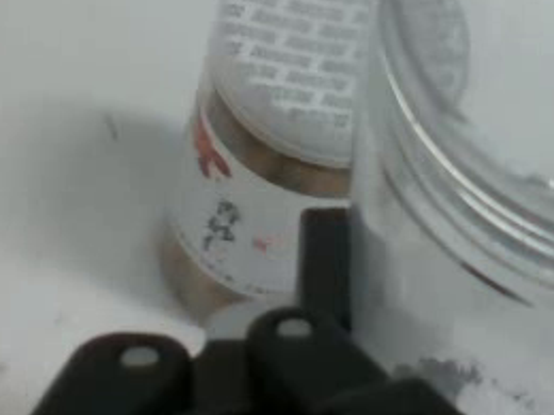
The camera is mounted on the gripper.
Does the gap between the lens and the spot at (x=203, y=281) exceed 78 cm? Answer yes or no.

no

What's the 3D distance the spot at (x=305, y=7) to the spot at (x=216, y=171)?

5.0 cm

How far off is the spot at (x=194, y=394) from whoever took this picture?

14.4 cm

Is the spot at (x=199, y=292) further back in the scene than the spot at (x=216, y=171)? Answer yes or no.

yes

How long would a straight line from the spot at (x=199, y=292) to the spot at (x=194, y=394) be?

24.4 cm

